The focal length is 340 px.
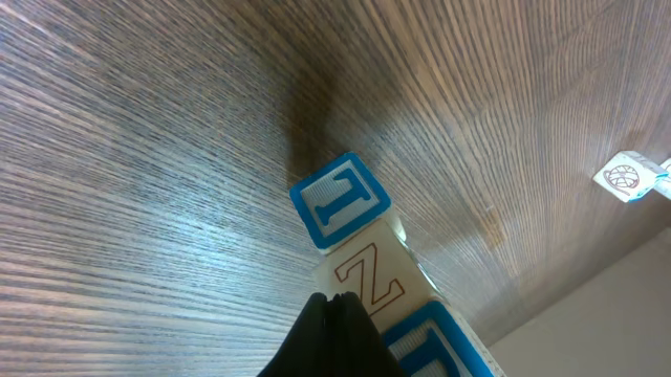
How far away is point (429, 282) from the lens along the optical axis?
0.102 meters

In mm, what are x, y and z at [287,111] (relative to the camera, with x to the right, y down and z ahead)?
(-15, -24, 105)

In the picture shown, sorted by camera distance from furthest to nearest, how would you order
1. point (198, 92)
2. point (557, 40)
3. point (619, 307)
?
point (619, 307)
point (557, 40)
point (198, 92)

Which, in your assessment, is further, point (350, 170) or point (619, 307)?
point (619, 307)

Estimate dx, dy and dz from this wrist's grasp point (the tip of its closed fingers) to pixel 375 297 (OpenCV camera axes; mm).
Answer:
(13, -1, 8)

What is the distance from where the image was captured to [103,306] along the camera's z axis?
0.423 ft

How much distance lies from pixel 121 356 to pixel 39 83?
0.454ft

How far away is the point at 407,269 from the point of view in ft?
0.342

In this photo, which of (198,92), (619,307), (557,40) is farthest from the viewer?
(619,307)

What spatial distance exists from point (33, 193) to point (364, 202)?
3.65 inches

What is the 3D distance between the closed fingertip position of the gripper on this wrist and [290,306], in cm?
11.4

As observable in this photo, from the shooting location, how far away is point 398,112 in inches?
5.01

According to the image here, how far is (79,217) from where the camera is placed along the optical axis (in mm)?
98

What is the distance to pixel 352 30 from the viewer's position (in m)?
0.096

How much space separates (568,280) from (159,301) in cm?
76.2

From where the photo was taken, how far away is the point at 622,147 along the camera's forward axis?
0.265 metres

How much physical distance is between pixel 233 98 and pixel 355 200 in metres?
0.051

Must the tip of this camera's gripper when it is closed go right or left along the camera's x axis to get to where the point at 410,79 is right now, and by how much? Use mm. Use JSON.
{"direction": "right", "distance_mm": 27}

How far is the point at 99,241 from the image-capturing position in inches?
4.23

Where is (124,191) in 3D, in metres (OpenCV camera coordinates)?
(-0.062, 0.000, 0.099)

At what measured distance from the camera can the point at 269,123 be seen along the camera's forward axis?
10.5cm

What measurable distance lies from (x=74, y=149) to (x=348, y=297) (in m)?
0.079

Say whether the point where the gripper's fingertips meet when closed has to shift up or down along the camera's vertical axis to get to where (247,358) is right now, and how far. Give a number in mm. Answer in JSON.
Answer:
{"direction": "down", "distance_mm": 80}

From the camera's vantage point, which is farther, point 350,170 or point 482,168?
point 482,168

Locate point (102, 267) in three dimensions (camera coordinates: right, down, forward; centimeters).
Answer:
(-8.0, 2.7, 11.6)

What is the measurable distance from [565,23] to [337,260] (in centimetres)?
12.9

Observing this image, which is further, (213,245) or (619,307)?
(619,307)
